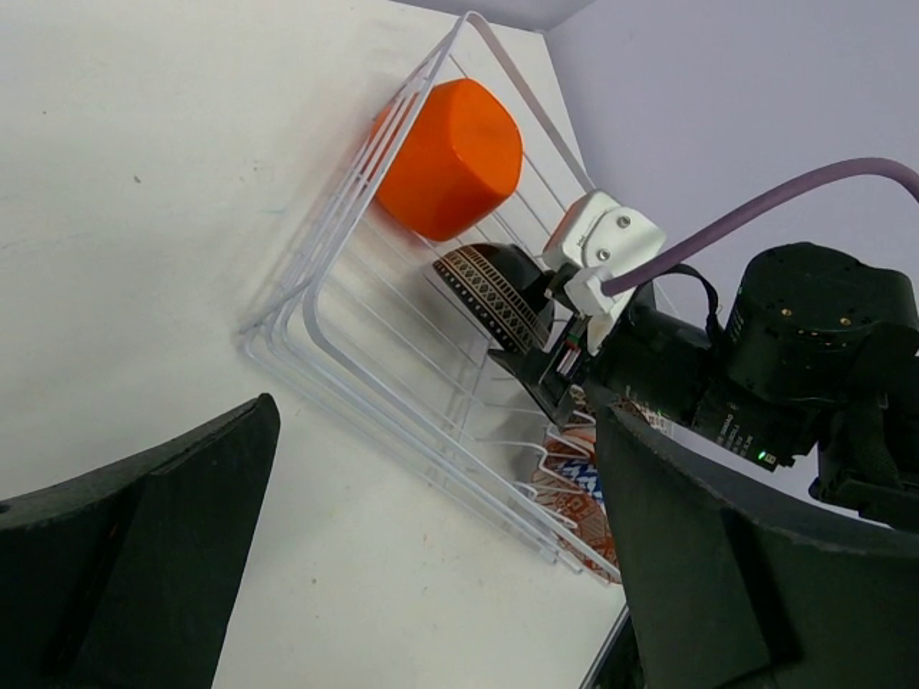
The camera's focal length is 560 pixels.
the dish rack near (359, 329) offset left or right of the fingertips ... Left: 3 inches
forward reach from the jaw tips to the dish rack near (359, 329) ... 8 inches
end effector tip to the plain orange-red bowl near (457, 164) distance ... 12 inches
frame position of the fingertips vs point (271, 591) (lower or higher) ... Higher
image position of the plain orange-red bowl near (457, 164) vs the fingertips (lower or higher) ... Higher
